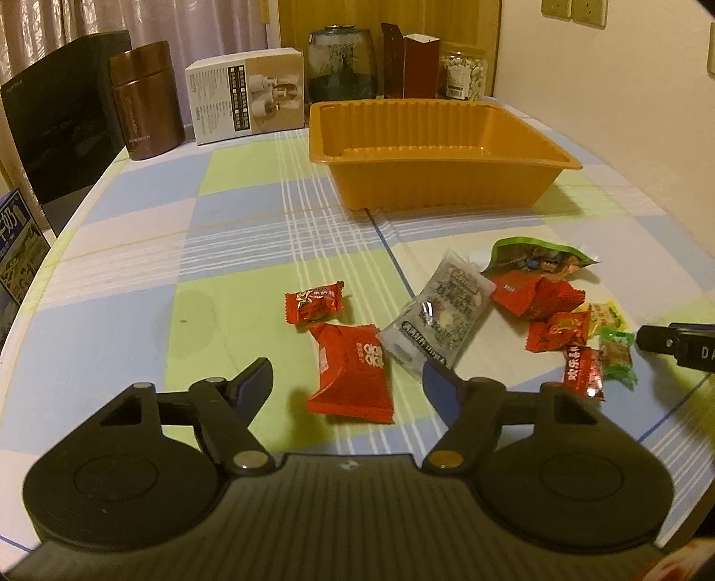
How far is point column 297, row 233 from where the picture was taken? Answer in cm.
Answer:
Somewhere near 29.0 centimeters.
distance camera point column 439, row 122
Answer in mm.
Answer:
Its depth is about 408 millimeters.
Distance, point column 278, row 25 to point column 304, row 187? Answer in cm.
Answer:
41.6 centimeters
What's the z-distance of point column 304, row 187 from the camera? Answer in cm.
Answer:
35.0 centimeters from the camera.
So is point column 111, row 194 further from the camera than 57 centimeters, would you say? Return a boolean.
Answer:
False
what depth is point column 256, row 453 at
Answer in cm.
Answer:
Estimated at 6.2 centimeters.
